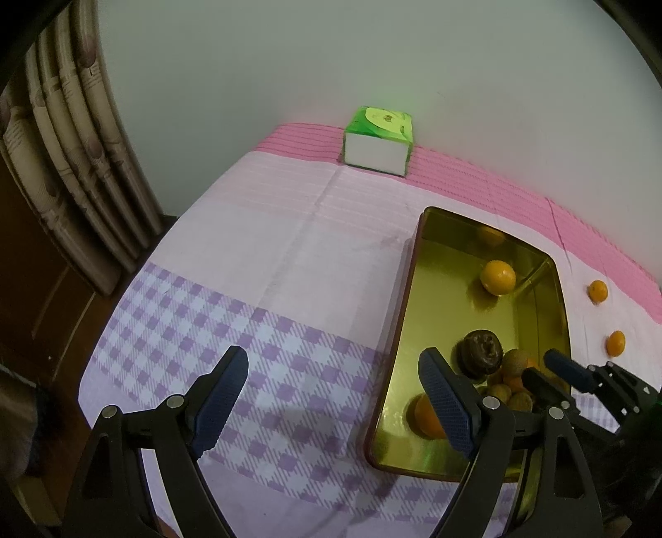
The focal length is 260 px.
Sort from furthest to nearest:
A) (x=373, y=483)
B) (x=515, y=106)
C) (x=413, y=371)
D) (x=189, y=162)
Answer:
(x=189, y=162) → (x=515, y=106) → (x=413, y=371) → (x=373, y=483)

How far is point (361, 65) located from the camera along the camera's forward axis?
31.8cm

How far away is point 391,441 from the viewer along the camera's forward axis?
0.536ft

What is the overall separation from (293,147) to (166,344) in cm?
35.3

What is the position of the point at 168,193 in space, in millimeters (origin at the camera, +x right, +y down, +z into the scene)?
(-614, -325, 775)

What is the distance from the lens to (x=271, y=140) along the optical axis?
39.8cm

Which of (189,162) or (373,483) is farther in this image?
(189,162)

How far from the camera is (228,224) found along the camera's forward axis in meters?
0.28

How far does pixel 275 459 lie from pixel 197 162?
0.75 m

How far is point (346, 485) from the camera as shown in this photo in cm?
14.5

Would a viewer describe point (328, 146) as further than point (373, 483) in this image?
Yes

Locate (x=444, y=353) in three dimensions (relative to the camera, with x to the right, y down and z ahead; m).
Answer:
(0.099, 0.065, 0.204)

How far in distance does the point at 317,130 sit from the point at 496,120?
332 millimetres

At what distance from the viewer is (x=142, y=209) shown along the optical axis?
0.78 meters

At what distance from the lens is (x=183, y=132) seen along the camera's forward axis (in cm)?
53.0

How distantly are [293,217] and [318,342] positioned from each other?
151 millimetres

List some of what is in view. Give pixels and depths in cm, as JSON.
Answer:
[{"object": "green tissue box", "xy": [377, 141], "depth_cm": 31.1}]

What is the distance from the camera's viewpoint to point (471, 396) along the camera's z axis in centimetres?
7.3
